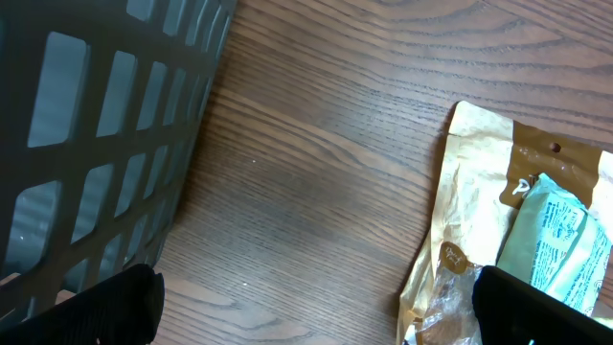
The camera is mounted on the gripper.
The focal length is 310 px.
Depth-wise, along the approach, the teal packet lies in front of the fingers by 0.08 metres.
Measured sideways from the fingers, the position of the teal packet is 0.16 metres to the right.
